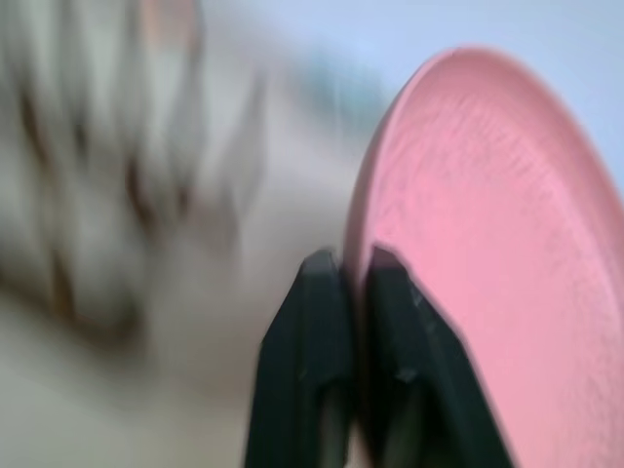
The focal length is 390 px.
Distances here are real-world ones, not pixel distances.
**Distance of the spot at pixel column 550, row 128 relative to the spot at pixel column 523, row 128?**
The Euclidean distance from the spot at pixel column 523, row 128 to the spot at pixel column 550, row 128 measures 2.0 centimeters.

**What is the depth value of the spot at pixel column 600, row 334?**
Relative to the camera, the spot at pixel column 600, row 334 sits at a depth of 18.9 centimeters.

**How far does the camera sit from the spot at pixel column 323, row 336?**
The distance between the lens and the spot at pixel column 323, row 336 is 6.4 centimeters.

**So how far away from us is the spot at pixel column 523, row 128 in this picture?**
The distance from the camera to the spot at pixel column 523, row 128 comes out to 17.9 centimeters.

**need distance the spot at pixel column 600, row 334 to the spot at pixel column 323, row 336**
As the crow flies, the spot at pixel column 600, row 334 to the spot at pixel column 323, row 336 is 19.3 centimeters.

